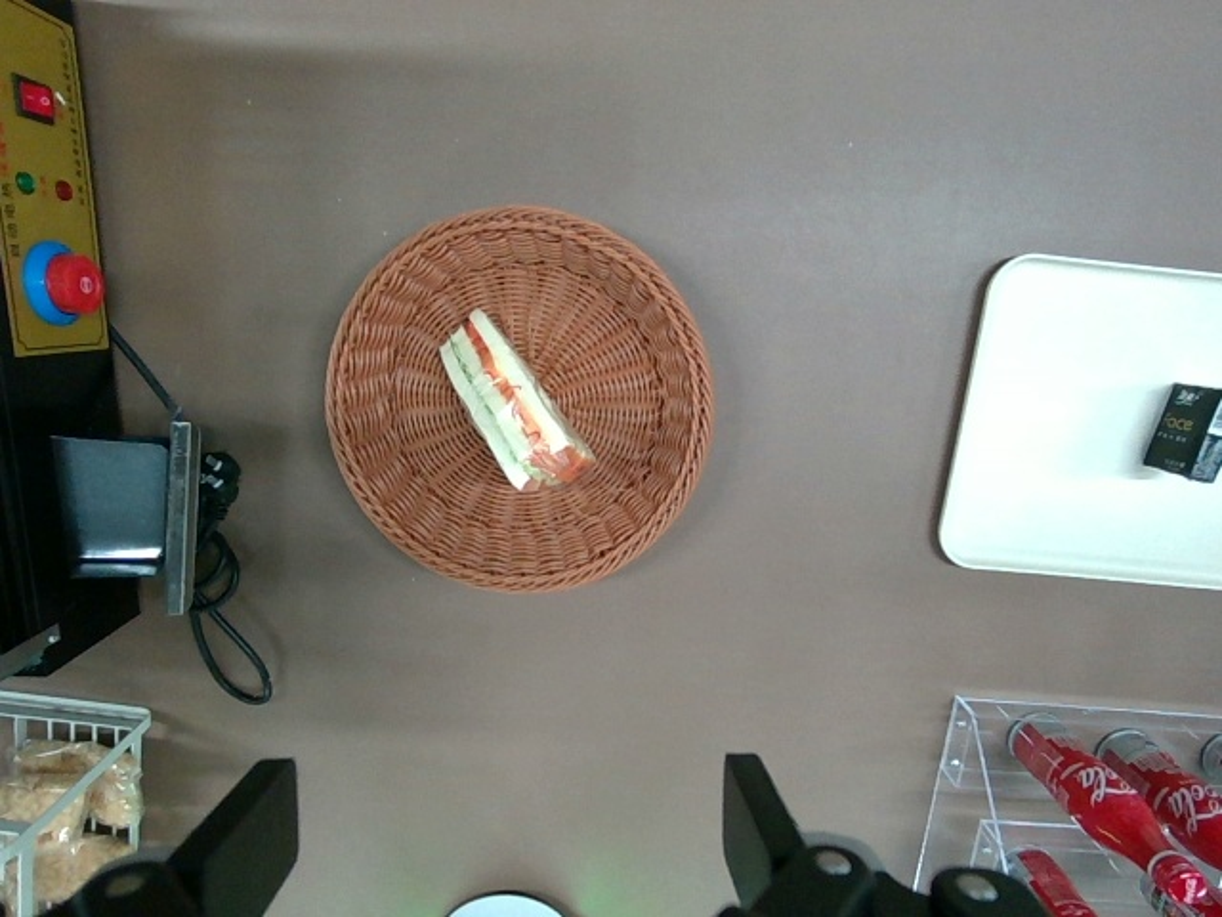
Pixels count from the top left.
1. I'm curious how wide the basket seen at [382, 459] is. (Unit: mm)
~294 mm
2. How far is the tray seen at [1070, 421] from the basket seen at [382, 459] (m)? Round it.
~0.57 m
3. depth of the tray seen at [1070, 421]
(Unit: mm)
~622 mm
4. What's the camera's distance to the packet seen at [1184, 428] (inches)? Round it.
~24 in
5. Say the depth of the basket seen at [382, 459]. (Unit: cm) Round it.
~59 cm
